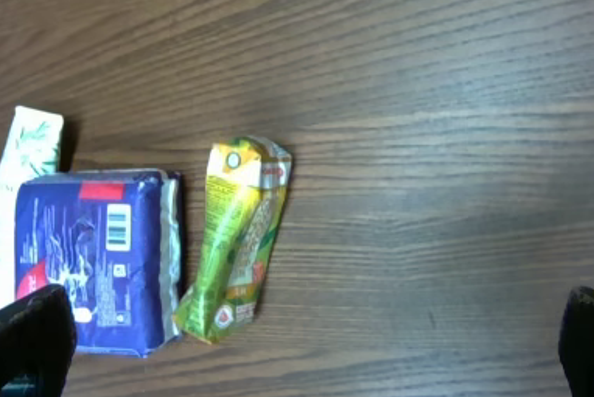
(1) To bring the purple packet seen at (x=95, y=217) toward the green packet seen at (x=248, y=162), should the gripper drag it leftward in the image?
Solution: no
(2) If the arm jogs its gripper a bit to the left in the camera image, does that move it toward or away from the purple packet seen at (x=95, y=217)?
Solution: toward
